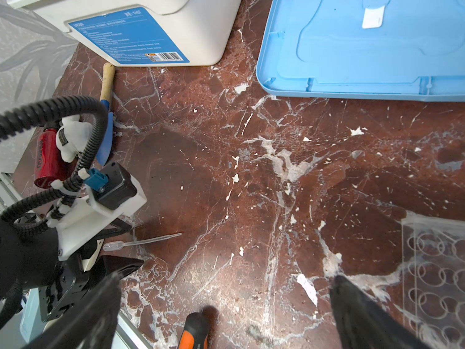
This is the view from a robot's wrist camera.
- remaining fingertip advance to the honeycomb rack at (462, 273): 5 centimetres
